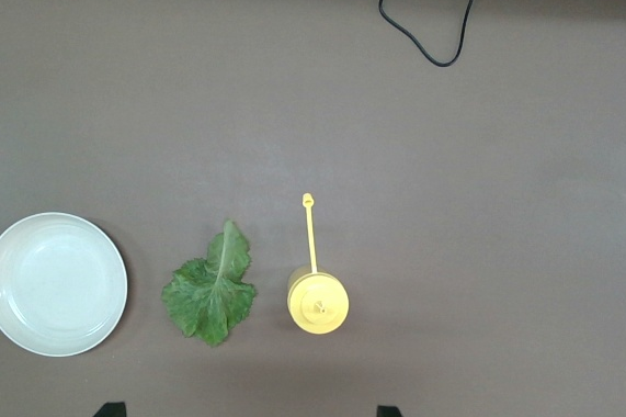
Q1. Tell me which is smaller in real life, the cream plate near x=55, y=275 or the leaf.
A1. leaf

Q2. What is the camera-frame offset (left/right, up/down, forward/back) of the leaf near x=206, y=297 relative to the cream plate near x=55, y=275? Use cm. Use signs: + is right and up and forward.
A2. [21.6, -3.0, -1.1]

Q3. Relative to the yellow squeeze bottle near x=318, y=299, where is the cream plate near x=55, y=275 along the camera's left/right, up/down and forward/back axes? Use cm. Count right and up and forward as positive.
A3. [-35.6, 1.7, 16.9]

